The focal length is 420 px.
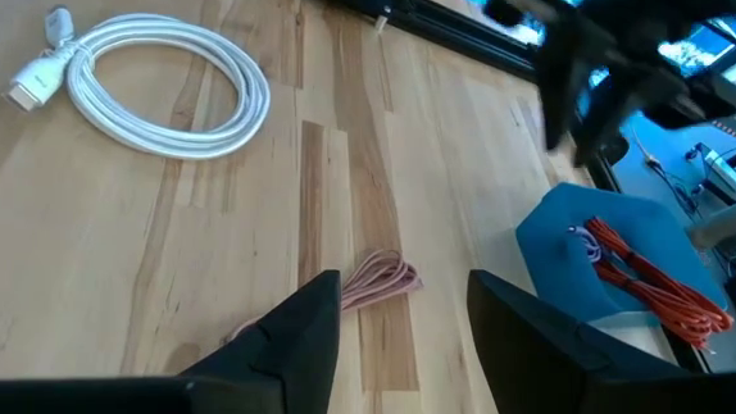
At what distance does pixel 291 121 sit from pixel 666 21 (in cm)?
28.1

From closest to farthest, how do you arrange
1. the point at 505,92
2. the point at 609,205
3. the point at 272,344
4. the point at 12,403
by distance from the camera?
the point at 12,403 < the point at 272,344 < the point at 609,205 < the point at 505,92

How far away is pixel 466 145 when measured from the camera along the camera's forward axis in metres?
0.47

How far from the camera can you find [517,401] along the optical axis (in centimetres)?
7.8

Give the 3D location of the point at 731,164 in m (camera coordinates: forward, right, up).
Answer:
(3.154, 2.805, 0.327)

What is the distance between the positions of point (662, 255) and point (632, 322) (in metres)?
0.12

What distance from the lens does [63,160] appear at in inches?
10.26

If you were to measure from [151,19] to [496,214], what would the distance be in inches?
14.04

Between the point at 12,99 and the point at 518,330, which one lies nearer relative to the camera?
the point at 518,330

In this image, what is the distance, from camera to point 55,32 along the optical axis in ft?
0.96

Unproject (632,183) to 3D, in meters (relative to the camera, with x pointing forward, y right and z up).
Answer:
(2.630, 1.698, 0.148)

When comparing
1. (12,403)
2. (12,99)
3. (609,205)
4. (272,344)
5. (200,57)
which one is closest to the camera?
(12,403)

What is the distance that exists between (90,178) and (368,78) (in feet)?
0.95

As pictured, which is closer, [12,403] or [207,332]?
[12,403]

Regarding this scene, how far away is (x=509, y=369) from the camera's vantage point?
0.265 feet

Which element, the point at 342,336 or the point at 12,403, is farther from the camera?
the point at 342,336

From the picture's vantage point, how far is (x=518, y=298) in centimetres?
8.5

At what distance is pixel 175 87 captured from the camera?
0.33 metres

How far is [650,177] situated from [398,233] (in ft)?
10.15

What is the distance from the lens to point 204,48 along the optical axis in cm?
35.6

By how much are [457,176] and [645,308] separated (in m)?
0.20

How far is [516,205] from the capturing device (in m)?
0.45

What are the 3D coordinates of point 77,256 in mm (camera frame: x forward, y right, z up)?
(234, -165, -28)
